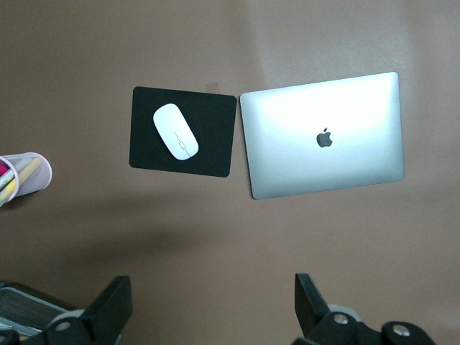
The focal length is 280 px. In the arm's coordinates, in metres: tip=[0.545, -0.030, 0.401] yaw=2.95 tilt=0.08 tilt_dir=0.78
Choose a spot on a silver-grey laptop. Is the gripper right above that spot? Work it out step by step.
Silver-grey laptop: at (326, 136)
Going straight down, the gripper lands at: (236, 175)
Gap right in the image: about 0.177 m
Gap up in the image: about 0.075 m
Image right, in the arm's axes = (cos(yaw), sin(yaw)) = (cos(2.95), sin(2.95)) = (-0.982, 0.190)
Image up, in the arm's axes = (-sin(yaw), cos(yaw)) = (-0.190, -0.982)
Move = gap right * image right + gap up * image up = 0.177 * (-0.982, 0.190) + 0.075 * (-0.190, -0.982) = (-0.188, -0.040) m
Goal = tip + move = (0.545, -0.030) + (-0.188, -0.040) = (0.357, -0.070) m
Length of the move = sqrt((-0.188)^2 + (-0.040)^2) = 0.192 m
Lined up (within 0.02 m)? 0.192 >= 0.02, so no
